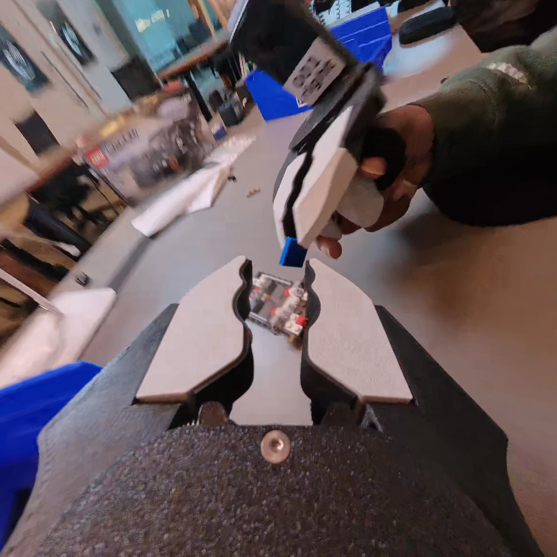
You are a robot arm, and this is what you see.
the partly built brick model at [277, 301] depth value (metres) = 0.246
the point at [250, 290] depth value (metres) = 0.270
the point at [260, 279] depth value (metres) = 0.274
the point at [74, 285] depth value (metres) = 0.461
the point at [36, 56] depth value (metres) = 3.651
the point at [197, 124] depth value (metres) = 0.568
